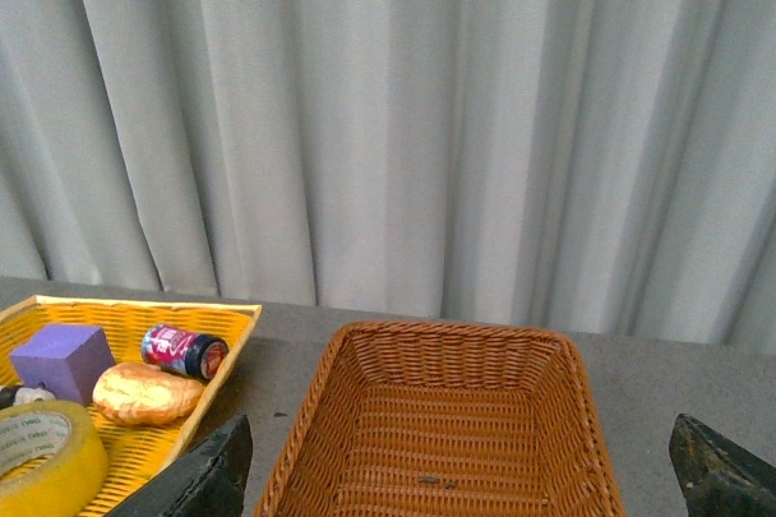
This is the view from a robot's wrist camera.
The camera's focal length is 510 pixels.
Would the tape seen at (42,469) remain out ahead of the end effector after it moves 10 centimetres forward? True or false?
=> True
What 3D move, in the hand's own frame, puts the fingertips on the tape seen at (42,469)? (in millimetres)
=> left: 286; down: 224; forward: 194
